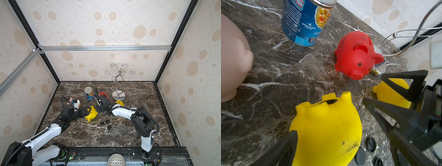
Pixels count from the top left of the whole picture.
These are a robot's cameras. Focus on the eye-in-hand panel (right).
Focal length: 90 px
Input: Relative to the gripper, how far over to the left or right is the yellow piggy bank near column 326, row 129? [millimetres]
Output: left: 21
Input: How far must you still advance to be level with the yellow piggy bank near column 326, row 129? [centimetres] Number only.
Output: 1.6
